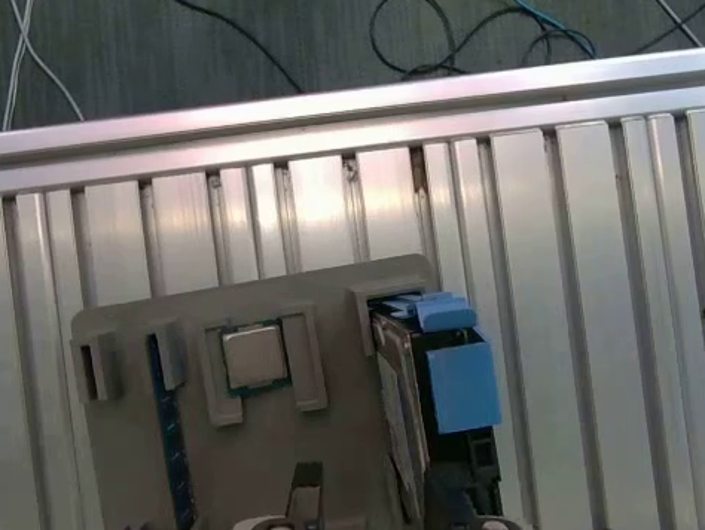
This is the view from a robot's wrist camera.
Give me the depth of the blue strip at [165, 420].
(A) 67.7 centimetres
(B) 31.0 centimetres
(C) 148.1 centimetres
B
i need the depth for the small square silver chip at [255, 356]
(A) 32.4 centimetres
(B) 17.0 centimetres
A
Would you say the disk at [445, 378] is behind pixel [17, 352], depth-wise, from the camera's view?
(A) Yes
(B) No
B
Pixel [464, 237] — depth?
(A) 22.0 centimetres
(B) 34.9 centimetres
B
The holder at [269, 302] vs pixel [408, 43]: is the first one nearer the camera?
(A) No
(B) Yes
B
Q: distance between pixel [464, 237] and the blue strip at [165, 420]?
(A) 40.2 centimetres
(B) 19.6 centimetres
B
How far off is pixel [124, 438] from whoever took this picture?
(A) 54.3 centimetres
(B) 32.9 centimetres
B
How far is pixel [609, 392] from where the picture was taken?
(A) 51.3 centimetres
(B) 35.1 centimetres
B
